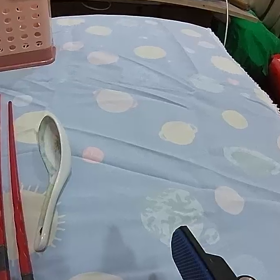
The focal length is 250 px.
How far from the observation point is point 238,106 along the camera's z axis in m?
0.325

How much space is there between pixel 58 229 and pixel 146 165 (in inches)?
3.75

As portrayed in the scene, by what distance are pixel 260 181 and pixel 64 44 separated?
35.2 centimetres

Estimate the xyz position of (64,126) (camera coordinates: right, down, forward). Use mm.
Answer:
(-75, -14, 251)

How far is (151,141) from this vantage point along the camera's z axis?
9.89 inches

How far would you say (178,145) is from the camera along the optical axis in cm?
25.3

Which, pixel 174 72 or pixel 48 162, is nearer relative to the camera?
pixel 48 162

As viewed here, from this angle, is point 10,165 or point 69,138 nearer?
point 10,165

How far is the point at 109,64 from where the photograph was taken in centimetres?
35.4

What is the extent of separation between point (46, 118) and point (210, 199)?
0.161 meters

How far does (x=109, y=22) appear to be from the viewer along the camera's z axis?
49.9 cm

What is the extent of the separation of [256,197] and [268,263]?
6.4 centimetres

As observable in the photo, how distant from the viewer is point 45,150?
22.4 cm

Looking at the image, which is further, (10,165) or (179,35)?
(179,35)

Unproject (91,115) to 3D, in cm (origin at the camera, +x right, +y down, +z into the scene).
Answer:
(-5.1, -2.7, 26.9)

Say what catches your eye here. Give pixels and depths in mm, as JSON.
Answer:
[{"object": "table", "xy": [164, 118], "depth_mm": 280}, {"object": "ceramic spoon", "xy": [54, 176], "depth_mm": 202}]

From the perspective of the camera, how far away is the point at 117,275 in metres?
0.154

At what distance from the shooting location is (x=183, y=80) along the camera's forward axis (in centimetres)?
34.6
